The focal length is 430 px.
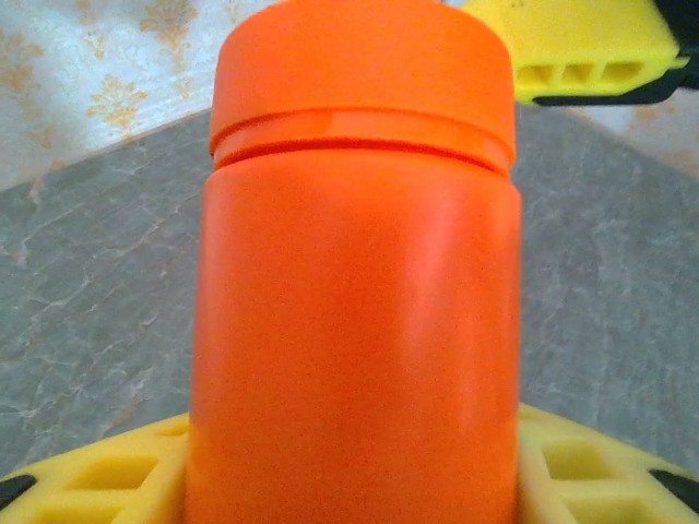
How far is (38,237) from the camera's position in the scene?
0.345m

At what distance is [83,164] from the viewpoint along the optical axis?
15.96 inches

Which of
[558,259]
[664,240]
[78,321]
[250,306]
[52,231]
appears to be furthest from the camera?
[664,240]

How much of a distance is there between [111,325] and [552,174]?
1.489ft

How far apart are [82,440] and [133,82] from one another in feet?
1.070

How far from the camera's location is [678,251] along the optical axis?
41.4cm

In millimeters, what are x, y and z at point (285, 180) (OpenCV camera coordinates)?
(-7, -10, 52)

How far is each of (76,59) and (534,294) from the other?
0.439m

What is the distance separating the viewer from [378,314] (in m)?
0.051

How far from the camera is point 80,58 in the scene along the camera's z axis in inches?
14.46

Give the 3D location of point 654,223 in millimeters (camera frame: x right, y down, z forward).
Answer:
(319, -41, 437)

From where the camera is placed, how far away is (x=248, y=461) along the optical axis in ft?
0.177

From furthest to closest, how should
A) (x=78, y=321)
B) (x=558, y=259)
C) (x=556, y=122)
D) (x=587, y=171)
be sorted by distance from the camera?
(x=556, y=122)
(x=587, y=171)
(x=558, y=259)
(x=78, y=321)

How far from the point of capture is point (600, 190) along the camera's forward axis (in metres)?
0.464

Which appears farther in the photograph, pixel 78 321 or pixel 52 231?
pixel 52 231

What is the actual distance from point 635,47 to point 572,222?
0.343 meters

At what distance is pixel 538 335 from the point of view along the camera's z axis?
33.3 cm

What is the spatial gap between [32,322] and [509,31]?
13.17 inches

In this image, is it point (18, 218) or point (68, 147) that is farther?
point (68, 147)

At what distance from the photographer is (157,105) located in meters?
0.444

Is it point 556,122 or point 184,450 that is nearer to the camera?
point 184,450

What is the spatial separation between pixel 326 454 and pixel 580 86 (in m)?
0.134

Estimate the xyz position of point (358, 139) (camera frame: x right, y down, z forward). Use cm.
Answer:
(0.2, -1.5, 5.2)
